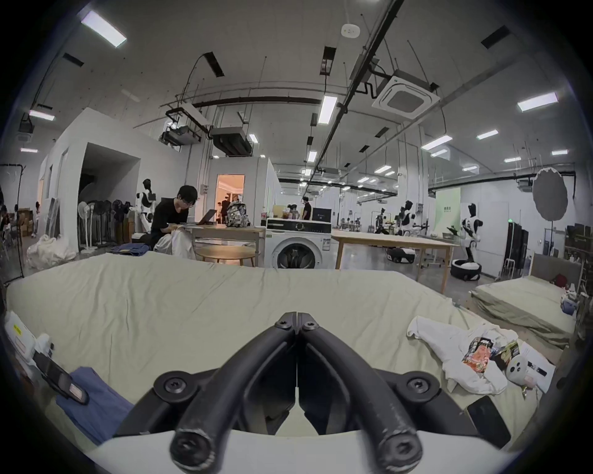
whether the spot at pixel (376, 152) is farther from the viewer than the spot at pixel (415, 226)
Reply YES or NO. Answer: YES.
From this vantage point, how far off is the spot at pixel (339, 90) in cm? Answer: 338 cm.
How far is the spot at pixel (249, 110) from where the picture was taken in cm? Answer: 567 cm.
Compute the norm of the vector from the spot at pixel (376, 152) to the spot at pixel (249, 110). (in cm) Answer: 602 cm.
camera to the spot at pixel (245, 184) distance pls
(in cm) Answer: 622 cm.
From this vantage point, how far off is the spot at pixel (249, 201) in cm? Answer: 628 cm.
